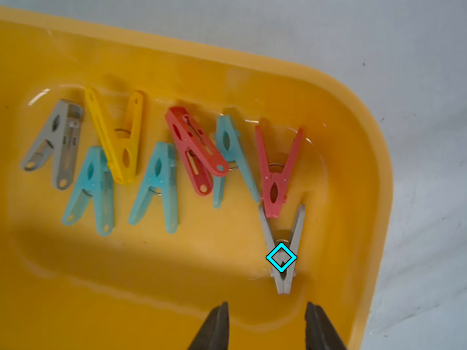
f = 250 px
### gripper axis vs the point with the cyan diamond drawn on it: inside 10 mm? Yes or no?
no

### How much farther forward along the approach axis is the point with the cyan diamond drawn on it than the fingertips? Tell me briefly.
61 mm more.

